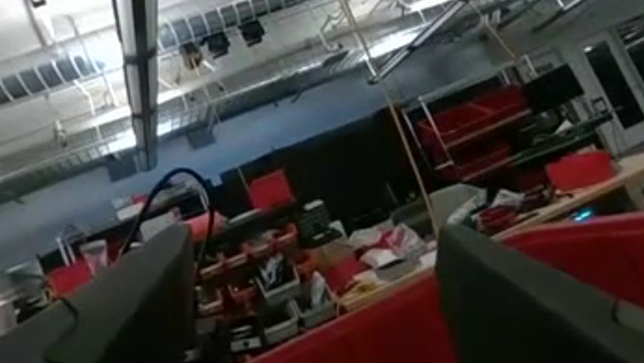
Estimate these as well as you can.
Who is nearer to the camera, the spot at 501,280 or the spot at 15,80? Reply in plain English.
Checking the spot at 501,280 against the spot at 15,80, the one with less depth is the spot at 501,280.
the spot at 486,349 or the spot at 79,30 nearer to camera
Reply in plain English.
Between the spot at 486,349 and the spot at 79,30, the one more in the foreground is the spot at 486,349.
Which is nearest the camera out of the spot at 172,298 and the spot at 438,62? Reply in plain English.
Looking at the spot at 172,298 and the spot at 438,62, what sits nearer the lens is the spot at 172,298.
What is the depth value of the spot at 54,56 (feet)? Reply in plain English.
From the lens, the spot at 54,56 is about 11.8 feet away.
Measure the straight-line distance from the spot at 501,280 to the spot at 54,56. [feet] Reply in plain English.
The spot at 501,280 and the spot at 54,56 are 13.1 feet apart.
